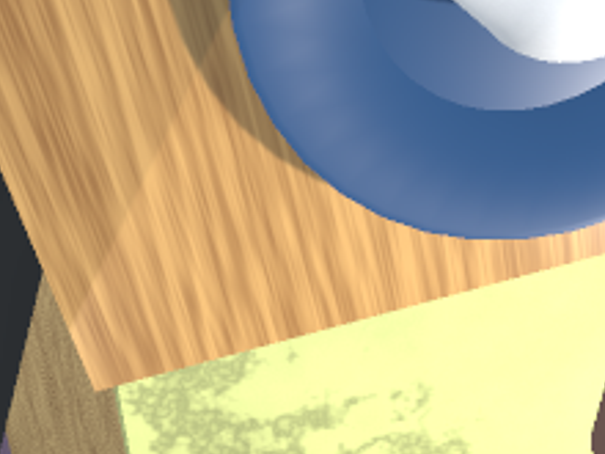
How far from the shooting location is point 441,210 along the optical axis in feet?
0.925

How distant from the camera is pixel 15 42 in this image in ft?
0.804

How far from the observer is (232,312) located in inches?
11.96

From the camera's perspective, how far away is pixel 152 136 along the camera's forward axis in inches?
10.53

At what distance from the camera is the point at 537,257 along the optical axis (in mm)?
317

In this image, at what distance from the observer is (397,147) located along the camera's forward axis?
273 mm

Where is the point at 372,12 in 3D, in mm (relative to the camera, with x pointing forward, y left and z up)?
(260, -22, 69)

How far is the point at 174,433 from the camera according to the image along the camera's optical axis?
0.325 metres

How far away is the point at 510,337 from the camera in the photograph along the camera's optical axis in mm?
332

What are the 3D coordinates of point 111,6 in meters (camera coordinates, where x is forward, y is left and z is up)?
(0.246, 0.061, 0.071)

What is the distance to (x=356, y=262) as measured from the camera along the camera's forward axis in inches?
11.96

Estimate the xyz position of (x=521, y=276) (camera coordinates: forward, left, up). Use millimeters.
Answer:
(319, -82, -19)
